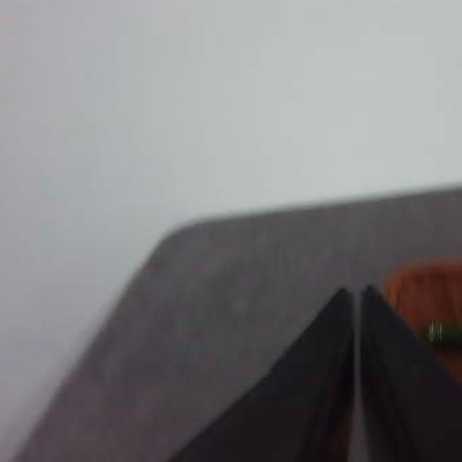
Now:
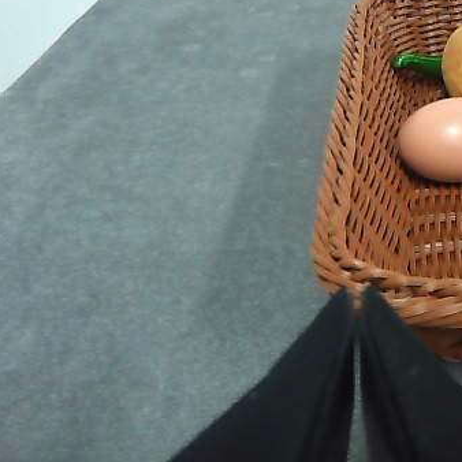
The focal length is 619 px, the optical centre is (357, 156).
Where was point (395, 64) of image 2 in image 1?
[427, 337]
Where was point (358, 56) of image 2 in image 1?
hidden
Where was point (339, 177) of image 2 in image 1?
out of view
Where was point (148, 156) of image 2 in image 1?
hidden
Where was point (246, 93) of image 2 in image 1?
hidden
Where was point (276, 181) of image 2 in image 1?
out of view
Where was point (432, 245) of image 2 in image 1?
out of view
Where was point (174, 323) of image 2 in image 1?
out of view
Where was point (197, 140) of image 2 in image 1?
hidden
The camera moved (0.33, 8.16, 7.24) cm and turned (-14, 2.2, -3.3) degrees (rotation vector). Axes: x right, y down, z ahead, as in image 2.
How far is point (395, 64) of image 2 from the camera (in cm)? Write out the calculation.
In image 1: (427, 337)
Lens distortion: small
Corrected for the turn = (427, 337) rotated by (14, -2.2, 3.3) degrees = (395, 183)
Shift in y = 183 − 64 = 119 px
Pixels from centre = 183 − 156 = 27 px
Depth = (focal length × move down − pixels from centre × move ahead) / shift = (619 × 8.16 − 27 × 7.24) / 119 = (5051.04 − 195.48) / 119 = 4855.56 / 119 = 40.8 cm
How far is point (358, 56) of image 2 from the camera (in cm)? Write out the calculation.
In image 1: hidden, so can't triangulate
Depth by eye ≈ 34.3 cm
